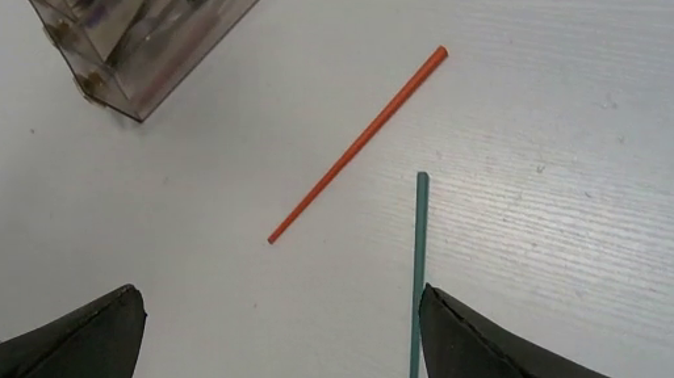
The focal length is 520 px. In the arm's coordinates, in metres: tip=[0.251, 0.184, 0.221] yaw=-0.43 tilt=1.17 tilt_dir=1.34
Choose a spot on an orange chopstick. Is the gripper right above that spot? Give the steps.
Orange chopstick: pixel (440, 55)
Spot straight below the gripper: (429, 338)
Offset right in the picture ≈ 0.020 m
Offset up in the picture ≈ 0.194 m
Picture right, in the arm's axes = (cos(yaw), sin(yaw)) = (cos(-0.43), sin(-0.43)) = (0.909, -0.417)
Picture up, in the arm's axes = (-sin(yaw), cos(yaw)) = (0.417, 0.909)
Move = offset right · picture right + offset up · picture up = 0.020 · (0.909, -0.417) + 0.194 · (0.417, 0.909) = (0.099, 0.168) m
New position = tip + move = (0.251, 0.184) + (0.099, 0.168) = (0.350, 0.352) m
Distance to move = √(0.099² + 0.168²) = 0.195 m
Lined up (within 0.02 m)? 0.195 ≥ 0.02, so no
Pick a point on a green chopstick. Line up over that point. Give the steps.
Green chopstick: pixel (423, 181)
Spot straight below the gripper: (429, 338)
Offset right in the picture ≈ 0.003 m
Offset up in the picture ≈ 0.105 m
Picture right, in the arm's axes = (cos(yaw), sin(yaw)) = (cos(-0.43), sin(-0.43)) = (0.909, -0.417)
Picture up, in the arm's axes = (-sin(yaw), cos(yaw)) = (0.417, 0.909)
Move = offset right · picture right + offset up · picture up = 0.003 · (0.909, -0.417) + 0.105 · (0.417, 0.909) = (0.047, 0.094) m
New position = tip + move = (0.251, 0.184) + (0.047, 0.094) = (0.298, 0.278) m
Distance to move = √(0.047² + 0.094²) = 0.105 m
Lined up already (within 0.02 m)? 0.105 ≥ 0.02, so no
